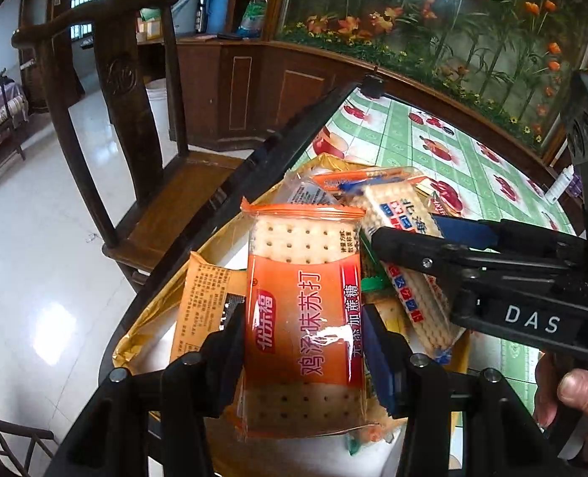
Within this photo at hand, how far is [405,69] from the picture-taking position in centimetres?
102.6

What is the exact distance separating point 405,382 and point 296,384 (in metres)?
0.046

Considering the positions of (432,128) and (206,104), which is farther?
(206,104)

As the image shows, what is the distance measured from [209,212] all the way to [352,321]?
0.189 m

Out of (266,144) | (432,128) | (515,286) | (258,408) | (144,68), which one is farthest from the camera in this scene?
(144,68)

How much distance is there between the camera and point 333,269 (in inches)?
4.66

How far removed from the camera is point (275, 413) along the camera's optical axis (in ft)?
0.290

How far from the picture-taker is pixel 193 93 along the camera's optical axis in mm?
1258

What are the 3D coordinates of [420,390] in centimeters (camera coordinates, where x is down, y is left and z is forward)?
(4.4, -3.6, 5.9)

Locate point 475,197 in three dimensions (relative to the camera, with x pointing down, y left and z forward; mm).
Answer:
(-73, -314, 366)

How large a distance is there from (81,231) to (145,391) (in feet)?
4.506

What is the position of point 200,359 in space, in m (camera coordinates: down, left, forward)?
(0.039, 0.031, 0.074)

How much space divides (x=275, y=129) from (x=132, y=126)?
3.773ft

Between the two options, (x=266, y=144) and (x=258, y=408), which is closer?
(x=258, y=408)

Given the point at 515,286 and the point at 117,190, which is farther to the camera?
the point at 117,190

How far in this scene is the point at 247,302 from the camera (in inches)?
4.22

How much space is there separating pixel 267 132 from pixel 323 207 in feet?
5.028

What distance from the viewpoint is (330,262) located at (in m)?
0.120

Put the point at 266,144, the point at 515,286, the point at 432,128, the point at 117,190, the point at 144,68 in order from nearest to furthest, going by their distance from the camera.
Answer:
the point at 515,286 < the point at 266,144 < the point at 432,128 < the point at 117,190 < the point at 144,68

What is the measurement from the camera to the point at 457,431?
0.130 meters

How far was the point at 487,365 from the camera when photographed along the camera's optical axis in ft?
0.583

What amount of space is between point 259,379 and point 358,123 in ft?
1.522

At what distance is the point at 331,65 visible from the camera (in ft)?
3.576
